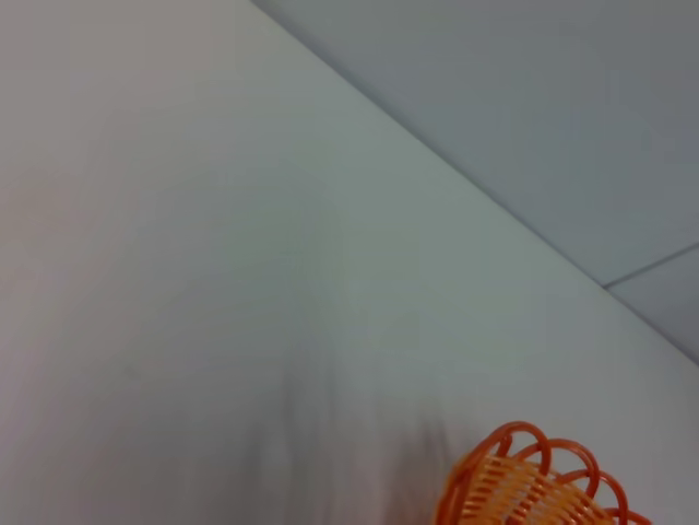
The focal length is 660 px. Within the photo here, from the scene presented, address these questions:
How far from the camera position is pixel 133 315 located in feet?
0.643

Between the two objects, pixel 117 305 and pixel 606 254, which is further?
pixel 606 254

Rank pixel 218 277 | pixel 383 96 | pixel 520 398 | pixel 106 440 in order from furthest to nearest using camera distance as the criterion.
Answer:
pixel 383 96, pixel 520 398, pixel 218 277, pixel 106 440

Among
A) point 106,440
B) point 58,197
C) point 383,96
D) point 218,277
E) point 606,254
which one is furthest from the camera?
point 606,254

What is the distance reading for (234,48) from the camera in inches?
12.18

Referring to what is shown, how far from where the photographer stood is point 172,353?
0.654 ft

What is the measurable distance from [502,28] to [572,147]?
0.099 m

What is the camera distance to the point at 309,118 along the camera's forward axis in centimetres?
32.9

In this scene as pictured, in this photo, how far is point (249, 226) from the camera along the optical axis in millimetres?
254

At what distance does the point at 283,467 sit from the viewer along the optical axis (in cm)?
21.0

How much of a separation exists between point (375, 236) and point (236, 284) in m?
0.103

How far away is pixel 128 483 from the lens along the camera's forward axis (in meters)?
0.170

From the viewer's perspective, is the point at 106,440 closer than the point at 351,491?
Yes

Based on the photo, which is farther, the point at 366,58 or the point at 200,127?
the point at 366,58

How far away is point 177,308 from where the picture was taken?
8.23 inches

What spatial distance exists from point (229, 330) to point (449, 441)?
11.5 centimetres

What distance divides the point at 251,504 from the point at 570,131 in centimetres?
31.5

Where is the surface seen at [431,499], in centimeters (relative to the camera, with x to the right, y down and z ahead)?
(3.4, 8.9, 25.5)

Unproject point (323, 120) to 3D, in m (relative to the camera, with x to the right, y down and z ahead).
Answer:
(-0.009, -0.074, 0.338)

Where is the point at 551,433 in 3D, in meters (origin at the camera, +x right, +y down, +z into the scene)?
(0.110, 0.088, 0.352)

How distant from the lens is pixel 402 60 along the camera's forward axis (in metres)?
0.383

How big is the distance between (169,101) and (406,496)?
0.568 ft

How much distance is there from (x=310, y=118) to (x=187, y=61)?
0.073 metres
